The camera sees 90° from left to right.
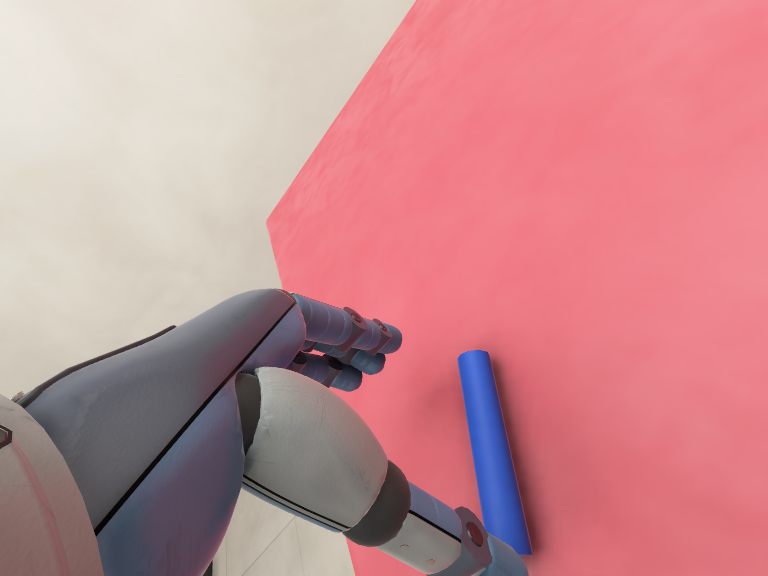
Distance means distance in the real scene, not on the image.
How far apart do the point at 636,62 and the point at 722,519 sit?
0.209 m

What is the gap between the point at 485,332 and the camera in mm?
198

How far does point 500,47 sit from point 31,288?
1.512 m

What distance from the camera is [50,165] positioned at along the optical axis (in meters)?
1.060

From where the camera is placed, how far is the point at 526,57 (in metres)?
0.273

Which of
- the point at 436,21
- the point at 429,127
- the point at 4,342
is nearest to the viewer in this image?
the point at 429,127

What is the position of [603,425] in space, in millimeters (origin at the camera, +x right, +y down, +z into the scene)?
(82, 51, 142)

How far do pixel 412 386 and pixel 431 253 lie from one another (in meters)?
0.090

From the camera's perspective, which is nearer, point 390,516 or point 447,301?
point 390,516

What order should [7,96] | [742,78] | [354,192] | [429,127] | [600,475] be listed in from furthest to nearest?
1. [7,96]
2. [354,192]
3. [429,127]
4. [742,78]
5. [600,475]

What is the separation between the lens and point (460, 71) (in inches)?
13.17

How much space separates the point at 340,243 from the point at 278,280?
3.853 feet

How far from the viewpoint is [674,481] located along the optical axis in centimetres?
12.1

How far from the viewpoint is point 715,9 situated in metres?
0.180

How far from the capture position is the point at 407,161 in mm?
336

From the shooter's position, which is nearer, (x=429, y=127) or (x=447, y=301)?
(x=447, y=301)

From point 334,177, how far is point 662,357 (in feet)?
1.256

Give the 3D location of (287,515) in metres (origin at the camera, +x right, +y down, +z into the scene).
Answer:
(-0.377, 0.888, 1.488)

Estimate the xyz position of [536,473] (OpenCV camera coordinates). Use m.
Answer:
(0.061, 0.074, 0.152)

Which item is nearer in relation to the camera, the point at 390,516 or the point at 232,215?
the point at 390,516

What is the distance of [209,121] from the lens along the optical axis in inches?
44.71

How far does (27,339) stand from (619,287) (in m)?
1.713

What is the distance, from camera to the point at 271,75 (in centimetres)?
113.0
